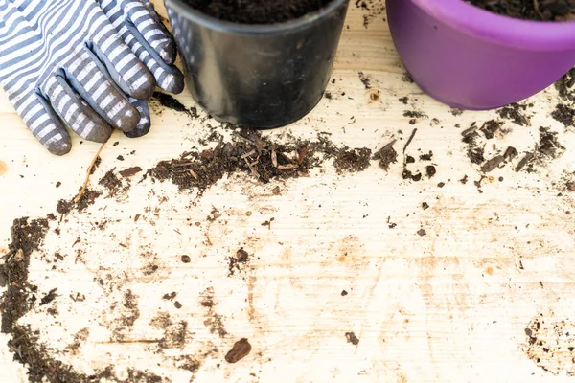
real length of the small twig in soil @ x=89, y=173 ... 5.4 cm
